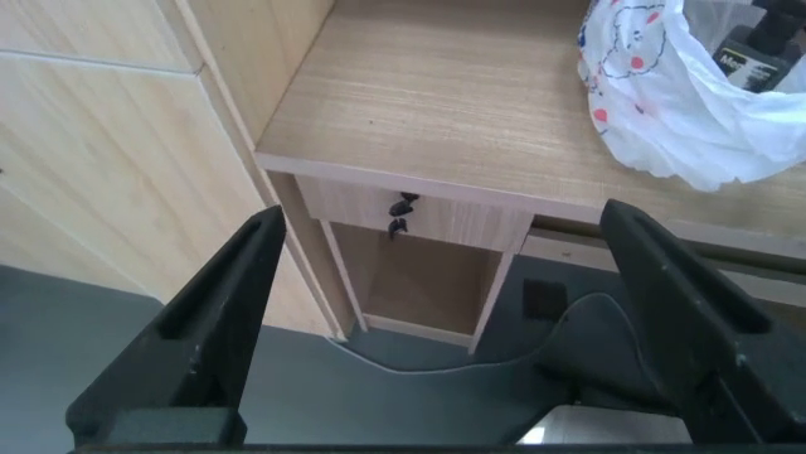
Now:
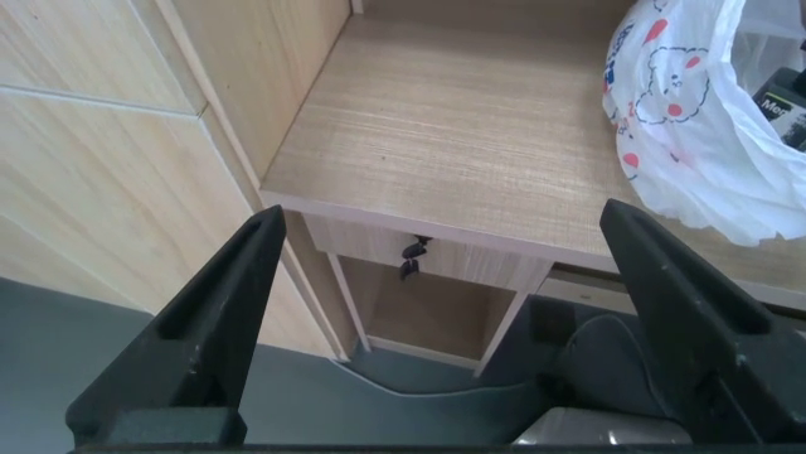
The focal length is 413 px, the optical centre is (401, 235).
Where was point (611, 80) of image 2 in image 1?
[583, 43]
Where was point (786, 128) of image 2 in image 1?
[742, 80]
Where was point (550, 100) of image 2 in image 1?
[529, 68]
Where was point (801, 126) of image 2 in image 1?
[756, 78]
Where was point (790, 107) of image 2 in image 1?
[745, 61]
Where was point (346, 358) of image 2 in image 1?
[344, 338]
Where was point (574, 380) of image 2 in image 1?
[567, 355]
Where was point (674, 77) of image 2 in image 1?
[636, 33]
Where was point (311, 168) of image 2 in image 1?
[303, 132]
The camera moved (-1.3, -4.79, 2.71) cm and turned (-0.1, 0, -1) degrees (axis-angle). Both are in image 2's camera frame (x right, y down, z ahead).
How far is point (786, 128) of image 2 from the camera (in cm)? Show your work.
Match in image 1: (742, 80)
Lens distortion: small
Corrected for the turn = (742, 80) rotated by (0.1, 0, 1) degrees = (745, 85)
Disparity in y = 85 - 128 = -43 px
Pixels from centre = 85 - 235 = -150 px
Depth = (focal length * move down - pixels from centre * move ahead) / disparity = (413 * (-4.79) - (-150) * 2.71) / (-43) = (-1978.27 - (-406.5)) / (-43) = -1571.77 / (-43) = 36.6 cm
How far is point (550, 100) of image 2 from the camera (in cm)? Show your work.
Match in image 1: (529, 68)
Lens distortion: small
Corrected for the turn = (529, 68) rotated by (0.1, 0, 1) degrees = (532, 69)
Disparity in y = 69 - 100 = -31 px
Pixels from centre = 69 - 235 = -166 px
Depth = (focal length * move down - pixels from centre * move ahead) / disparity = (413 * (-4.79) - (-166) * 2.71) / (-31) = (-1978.27 - (-449.86)) / (-31) = -1528.41 / (-31) = 49.3 cm
